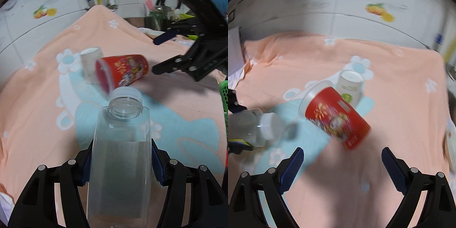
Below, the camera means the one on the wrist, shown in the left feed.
How far does the camera sit from the surface at <169, 124>, in metres? No need to be exact. Tell me briefly.
Answer: Close to 0.17 metres.
Depth check: which is nearer the camera, the red printed can @ <122, 70> or the surface at <100, 92>? Tell me briefly.
Answer: The red printed can @ <122, 70>, it seems.
What is the direct line distance between the red printed can @ <122, 70> and the white can @ <91, 63>, in metres? No need to be exact. Answer in a sentence.
Answer: It's about 0.08 metres.
